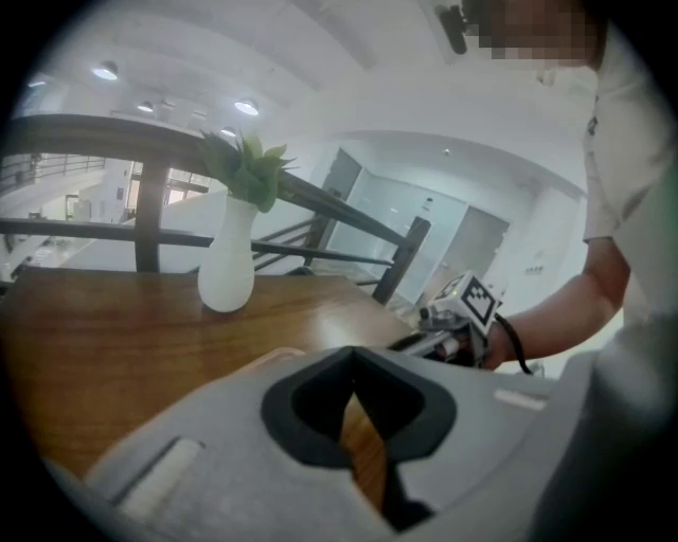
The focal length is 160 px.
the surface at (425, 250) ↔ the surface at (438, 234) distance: 43.8 centimetres.
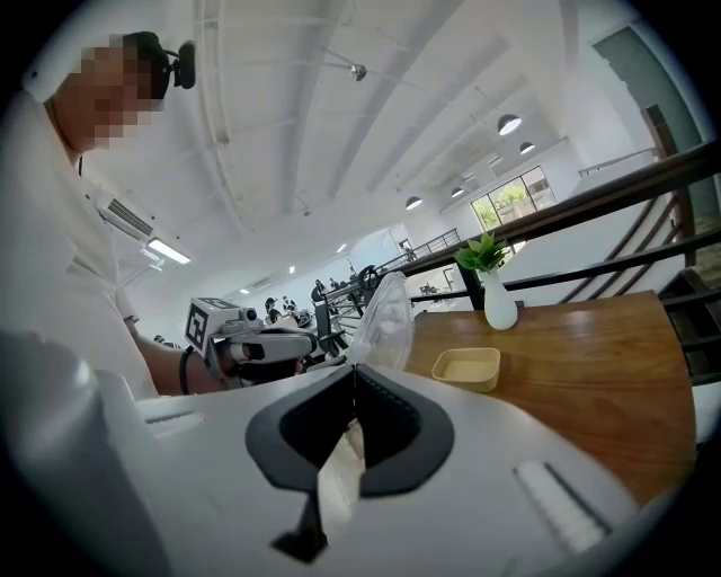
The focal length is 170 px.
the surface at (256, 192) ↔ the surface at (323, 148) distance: 180.5 centimetres.
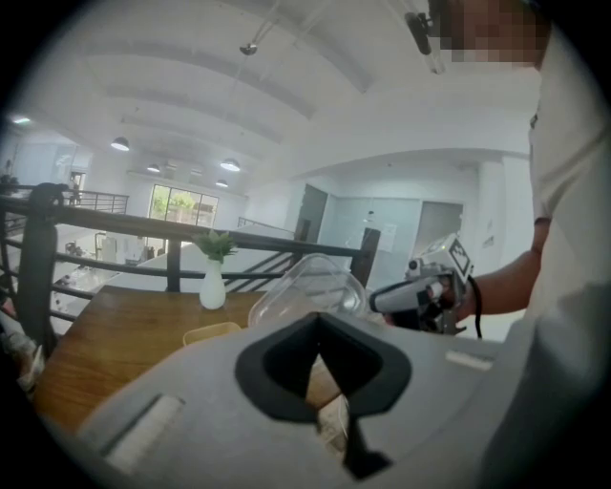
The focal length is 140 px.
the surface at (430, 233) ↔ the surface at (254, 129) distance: 532.4 centimetres.
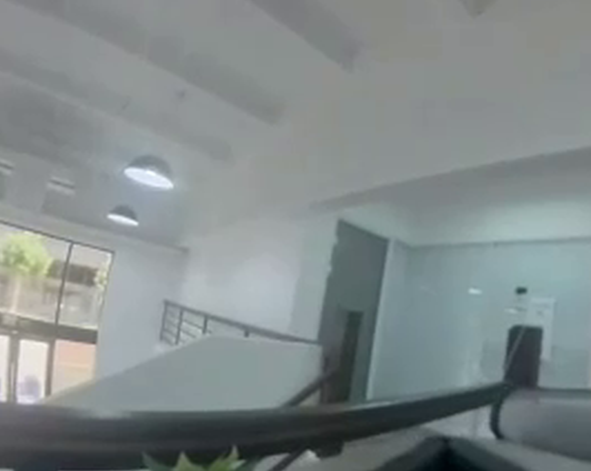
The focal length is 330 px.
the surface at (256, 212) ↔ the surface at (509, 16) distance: 332.2 centimetres.
